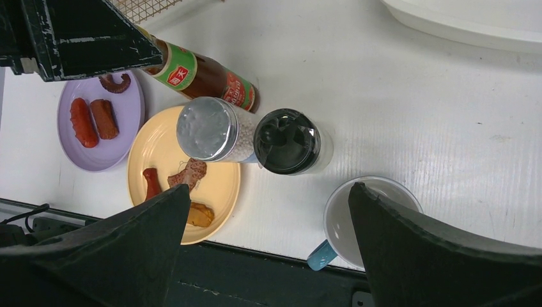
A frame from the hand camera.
> Horizontally in the image, is the yellow plate near [156, 153] on the left or the right of the mug near [339, 244]? Answer in JSON.
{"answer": "left"}
> Quick check: if the gripper pushes 50 cm straight ahead, do the fingertips go beyond the yellow plate near [156, 153]? Answer in JSON.
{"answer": true}
> The yellow plate near [156, 153] stays put; to reach it, must the mug near [339, 244] move farther from the camera or closer to it? Answer in JSON.
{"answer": "farther"}
> On screen, must the yellow plate near [156, 153] move down or up to reach the mug near [339, 244]? Answer in JSON.
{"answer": "down"}
